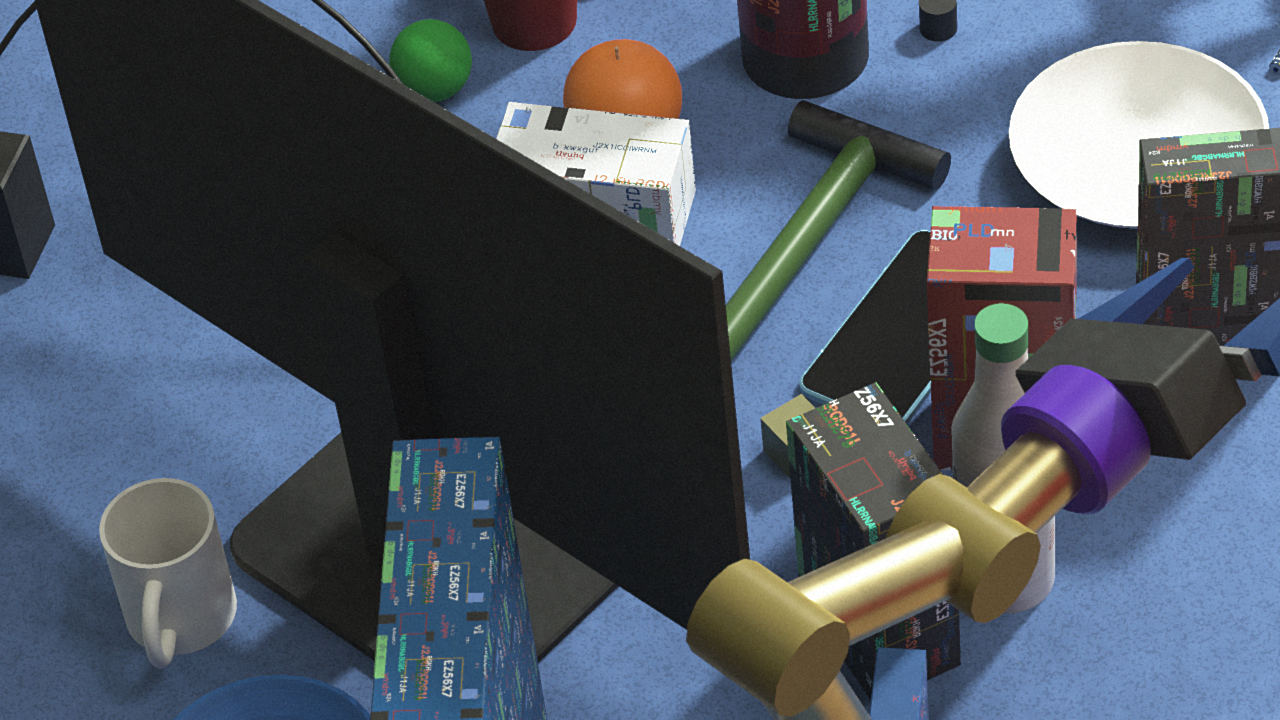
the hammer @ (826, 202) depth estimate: 2.54 m
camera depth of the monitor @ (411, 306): 2.20 m
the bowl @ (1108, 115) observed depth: 2.60 m
